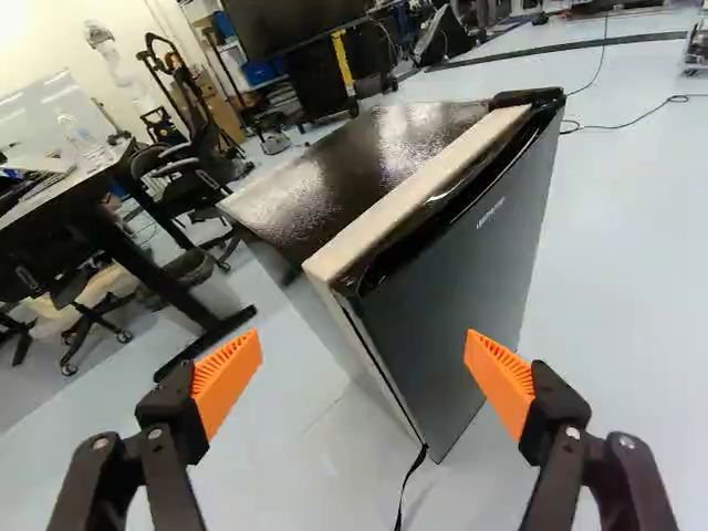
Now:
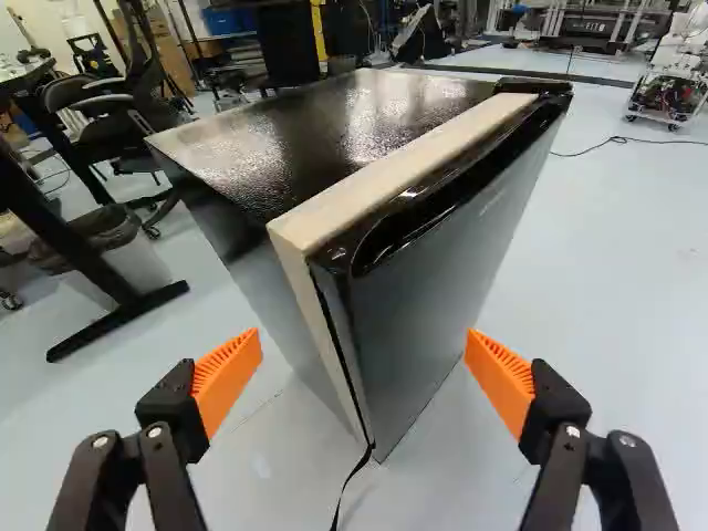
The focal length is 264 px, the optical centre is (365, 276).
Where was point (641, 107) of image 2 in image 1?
[699, 58]
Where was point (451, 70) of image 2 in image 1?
[477, 62]
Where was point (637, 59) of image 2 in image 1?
[689, 4]
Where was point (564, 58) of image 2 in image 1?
[601, 22]
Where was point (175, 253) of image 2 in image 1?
[243, 282]
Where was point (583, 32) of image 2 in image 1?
out of view
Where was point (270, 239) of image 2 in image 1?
[305, 273]
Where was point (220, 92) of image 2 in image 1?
[265, 135]
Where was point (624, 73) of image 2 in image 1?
[675, 23]
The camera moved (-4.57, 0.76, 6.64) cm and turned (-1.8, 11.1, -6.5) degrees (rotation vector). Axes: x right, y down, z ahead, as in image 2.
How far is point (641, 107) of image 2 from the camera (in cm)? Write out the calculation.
Match in image 1: (699, 58)
Lens distortion: too large to triangulate
Estimated depth ≈ 222.8 cm
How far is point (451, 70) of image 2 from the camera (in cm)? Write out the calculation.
Match in image 1: (477, 62)
Lens distortion: small
With the camera's turn undone = (477, 62) rotated by (1.8, -11.1, 6.5) degrees = (445, 74)
Parallax in x = 445 - 451 = -6 px, too small to triangulate
Estimated depth ≈ 391.8 cm
